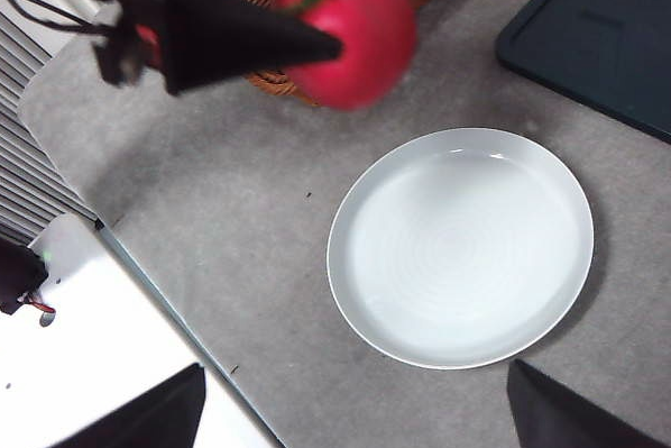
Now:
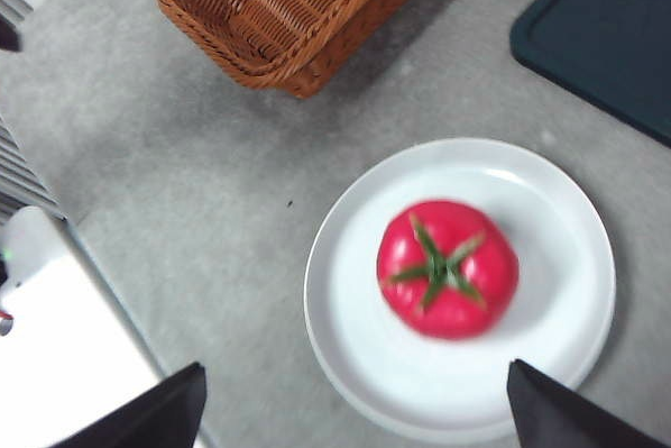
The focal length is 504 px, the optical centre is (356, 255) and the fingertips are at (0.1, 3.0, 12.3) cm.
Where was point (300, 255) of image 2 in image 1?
[320, 237]
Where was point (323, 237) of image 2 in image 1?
[340, 220]
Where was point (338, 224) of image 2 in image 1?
[353, 208]
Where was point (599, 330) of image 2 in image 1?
[583, 277]
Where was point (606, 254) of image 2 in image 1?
[586, 215]
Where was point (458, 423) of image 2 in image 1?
[468, 361]
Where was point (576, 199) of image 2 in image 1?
[558, 171]
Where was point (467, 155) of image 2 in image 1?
[462, 143]
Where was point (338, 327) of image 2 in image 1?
[358, 294]
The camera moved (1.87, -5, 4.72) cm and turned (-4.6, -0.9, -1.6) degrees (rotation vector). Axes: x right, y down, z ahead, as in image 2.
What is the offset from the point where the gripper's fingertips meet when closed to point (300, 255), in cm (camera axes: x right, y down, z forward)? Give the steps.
In image 1: (320, 237)
Lens distortion: small
Corrected for the turn = (320, 237) rotated by (4.6, 0.9, 1.6) degrees = (329, 195)
Disparity in y = 195 − 255 = -60 px
Pixels from centre = 195 − 255 = -60 px
Depth = (focal length × move down − pixels from centre × move ahead) ÷ disparity = (504 × (-5) − (-60) × 4.72) ÷ (-60) = (-2520 − (-283.2)) ÷ (-60) = -2236.8 ÷ (-60) = 37.3 cm
Right of the camera = (x − centre x) × depth ÷ focal length = (300 − 356) × 37.3 ÷ 504 = -4.1 cm
Down from the camera = (y − centre y) × depth ÷ focal length = (255 − 255) × 37.3 ÷ 504 = 0.0 cm
Offset = (right, down, depth) − fingertips = (-4.1, 0.0, 37.3) − (0.1, 3.0, 12.3) = (-4.2, -3.0, 25.0) cm
Is that point where the fingertips would close? no
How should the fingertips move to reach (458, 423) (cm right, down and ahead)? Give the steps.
In image 1: (468, 361)
Lens distortion: small
Corrected for the turn = (468, 361) rotated by (4.6, 0.9, 1.6) degrees = (472, 323)
Disparity in y = 323 − 423 = -100 px
Pixels from centre = 323 − 255 = 68 px
Depth = (focal length × move down − pixels from centre × move ahead) ÷ disparity = (504 × (-5) − 68 × 4.72) ÷ (-100) = (-2520 − 320.96) ÷ (-100) = -2840.96 ÷ (-100) = 28.4 cm
Right of the camera = (x − centre x) × depth ÷ focal length = (458 − 356) × 28.4 ÷ 504 = 5.7 cm
Down from the camera = (y − centre y) × depth ÷ focal length = (423 − 255) × 28.4 ÷ 504 = 9.5 cm
Offset = (right, down, depth) − fingertips = (5.7, 9.5, 28.4) − (0.1, 3.0, 12.3) = (5.6, 6.5, 16.1) cm
Is that point where the fingertips would close? no
